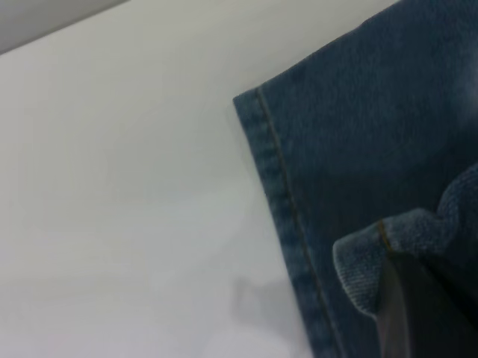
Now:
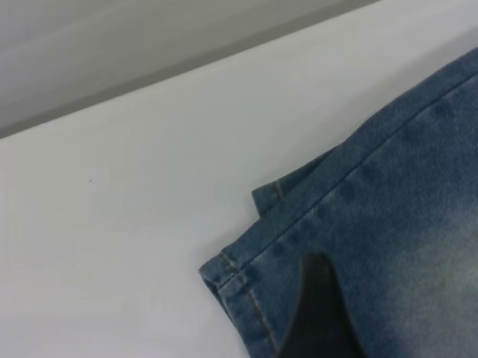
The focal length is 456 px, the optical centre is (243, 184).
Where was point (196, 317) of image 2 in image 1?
[181, 247]
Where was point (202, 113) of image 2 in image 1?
[180, 34]
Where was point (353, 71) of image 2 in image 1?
out of view
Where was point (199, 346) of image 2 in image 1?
[185, 276]
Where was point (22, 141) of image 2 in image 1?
out of view
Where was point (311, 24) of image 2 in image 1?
out of view
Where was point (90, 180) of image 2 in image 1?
[64, 111]
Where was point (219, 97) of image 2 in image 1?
[197, 16]
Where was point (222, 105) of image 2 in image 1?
[202, 25]
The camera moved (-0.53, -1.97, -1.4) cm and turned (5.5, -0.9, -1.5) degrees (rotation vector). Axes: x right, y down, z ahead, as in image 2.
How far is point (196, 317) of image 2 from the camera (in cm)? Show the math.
In image 1: (181, 247)
Lens distortion: small
Without the rotation = (181, 247) rotated by (-5.5, 0.9, 1.5) degrees = (185, 291)
Shift in y = 291 − 317 = -26 px
Pixels from centre = 291 − 184 = 107 px
Depth = (focal length × move down − pixels from centre × move ahead) / shift = (456 × (-1.97) − 107 × (-1.4)) / (-26) = (-898.32 − (-149.8)) / (-26) = -748.52 / (-26) = 28.8 cm
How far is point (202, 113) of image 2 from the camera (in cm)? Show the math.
In image 1: (180, 34)
Lens distortion: small
Without the rotation = (180, 34) rotated by (-5.5, 0.9, 1.5) degrees = (192, 80)
Shift in y = 80 − 113 = -33 px
Pixels from centre = 80 − 184 = -104 px
Depth = (focal length × move down − pixels from centre × move ahead) / shift = (456 × (-1.97) − (-104) × (-1.4)) / (-33) = (-898.32 − 145.6) / (-33) = -1043.92 / (-33) = 31.6 cm
